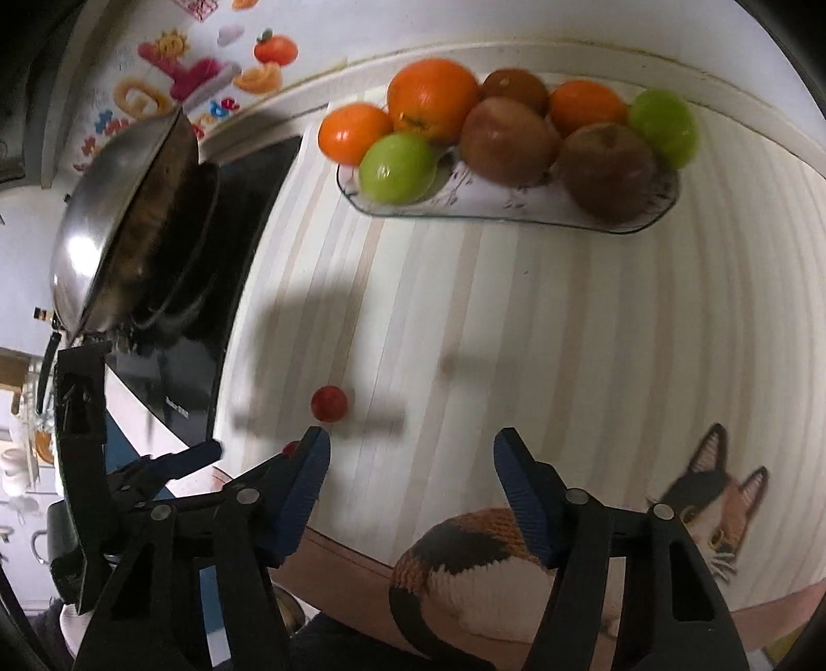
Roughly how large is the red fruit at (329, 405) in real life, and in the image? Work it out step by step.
True span ≈ 2.6 cm
Endpoints: (329, 385), (329, 421)
Span in pixels = 421 − 385 = 36 px
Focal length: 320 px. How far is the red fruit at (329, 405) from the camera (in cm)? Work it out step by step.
Distance = focal length × true span ÷ span in pixels = 320 × 2.6 ÷ 36 = 23.1 cm
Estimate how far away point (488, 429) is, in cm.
19.3
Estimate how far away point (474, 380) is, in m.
0.20
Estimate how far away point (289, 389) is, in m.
0.26
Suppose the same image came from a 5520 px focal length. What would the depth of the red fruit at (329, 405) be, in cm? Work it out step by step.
Distance = focal length × true span ÷ span in pixels = 5520 × 2.6 ÷ 36 = 398.7 cm
